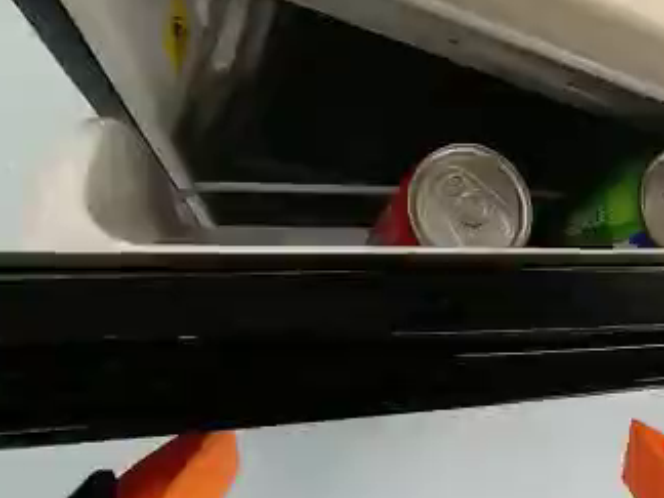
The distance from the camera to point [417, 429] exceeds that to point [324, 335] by 737 millimeters.
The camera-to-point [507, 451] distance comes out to 868 millimeters.
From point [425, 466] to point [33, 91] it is 919 millimeters.
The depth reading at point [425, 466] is 851 millimeters.
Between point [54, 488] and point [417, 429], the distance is 580 millimeters.
